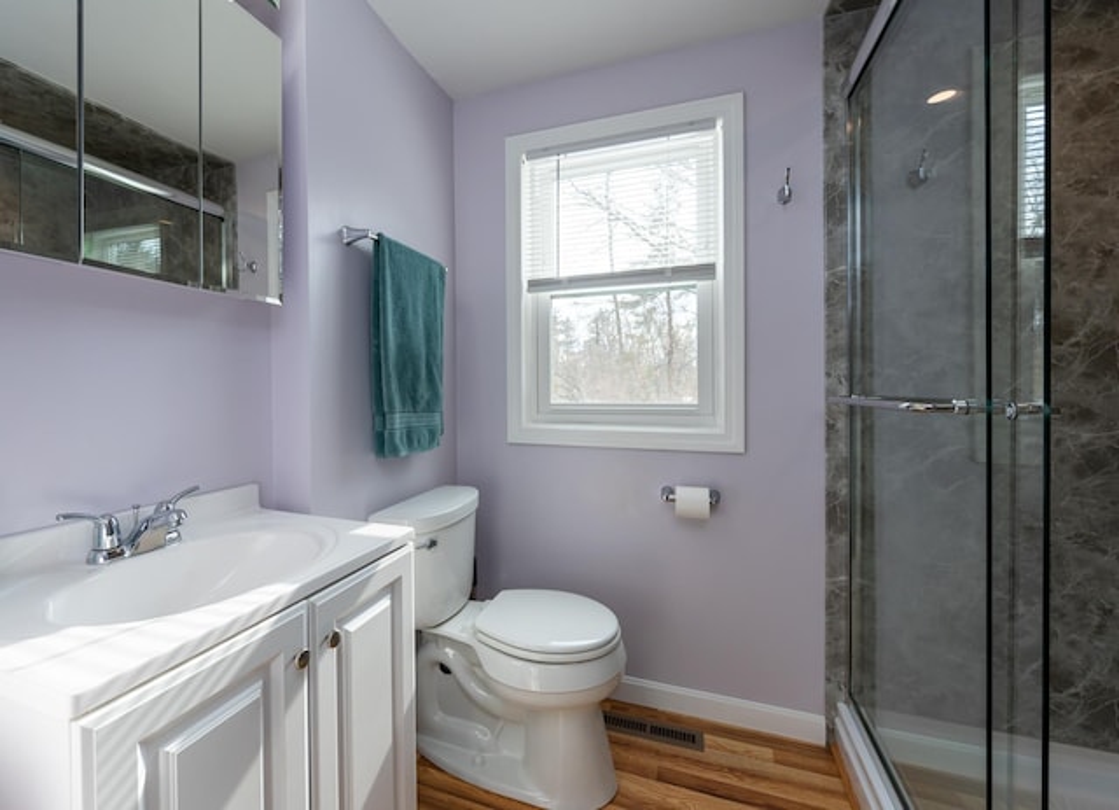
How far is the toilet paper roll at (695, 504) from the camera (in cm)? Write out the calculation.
Opposite edges: (674, 502), (711, 502)
True size ≈ 12.4 cm
Size in the image = 711 − 674 = 37 px
Focal length ≈ 490 px
Depth = focal length × true size ÷ size in the image = 490 × 12.4 ÷ 37 = 164.2 cm
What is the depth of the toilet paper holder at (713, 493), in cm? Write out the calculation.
Opposite edges: (660, 492), (720, 498)
True size ≈ 20.7 cm
Size in the image = √((720 − 660)² + (498 − 492)²) = 60 px
Depth = focal length × true size ÷ size in the image = 490 × 20.7 ÷ 60 = 169.1 cm
